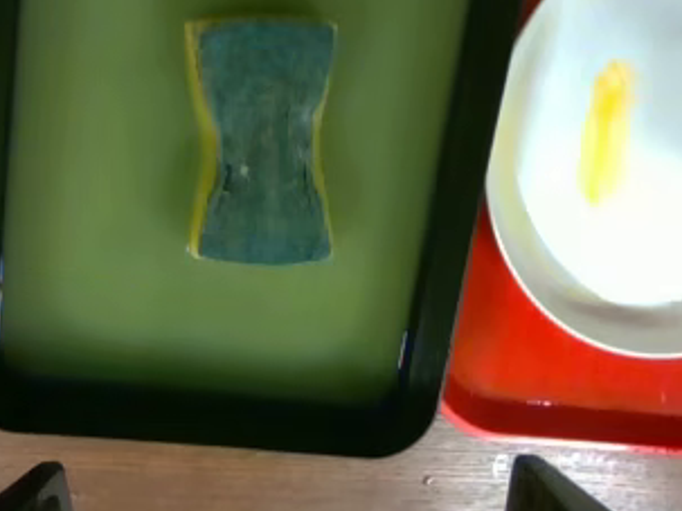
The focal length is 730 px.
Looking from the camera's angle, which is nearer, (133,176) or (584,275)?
(133,176)

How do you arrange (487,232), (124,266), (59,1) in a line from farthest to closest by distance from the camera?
(487,232) → (124,266) → (59,1)

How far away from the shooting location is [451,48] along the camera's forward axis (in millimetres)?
296

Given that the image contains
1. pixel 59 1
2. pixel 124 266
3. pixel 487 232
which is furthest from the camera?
pixel 487 232

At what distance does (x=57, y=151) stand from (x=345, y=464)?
18.9cm

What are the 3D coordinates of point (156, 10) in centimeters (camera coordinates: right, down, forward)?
(-7.1, -9.4, 27.2)

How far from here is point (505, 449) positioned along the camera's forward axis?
1.166ft

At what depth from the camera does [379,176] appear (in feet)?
1.000

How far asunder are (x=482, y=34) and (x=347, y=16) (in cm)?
5.3

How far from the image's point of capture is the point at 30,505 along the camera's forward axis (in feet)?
0.258

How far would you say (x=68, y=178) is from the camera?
0.281 meters

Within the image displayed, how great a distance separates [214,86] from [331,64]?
2.04 inches

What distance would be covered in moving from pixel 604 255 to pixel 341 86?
14.1 cm

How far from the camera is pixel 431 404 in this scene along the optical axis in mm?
306

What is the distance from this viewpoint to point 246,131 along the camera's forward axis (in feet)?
0.883

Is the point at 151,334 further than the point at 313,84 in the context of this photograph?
Yes

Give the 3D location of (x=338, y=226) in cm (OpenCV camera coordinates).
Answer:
(-0.2, -1.2, 30.6)

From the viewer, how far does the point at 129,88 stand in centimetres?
27.7

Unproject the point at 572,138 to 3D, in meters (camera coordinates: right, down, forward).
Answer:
(0.098, -0.050, 0.317)

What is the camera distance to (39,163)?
277 millimetres

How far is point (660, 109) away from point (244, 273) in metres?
0.192

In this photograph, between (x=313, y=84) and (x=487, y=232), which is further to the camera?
(x=487, y=232)

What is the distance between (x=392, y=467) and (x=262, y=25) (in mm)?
208
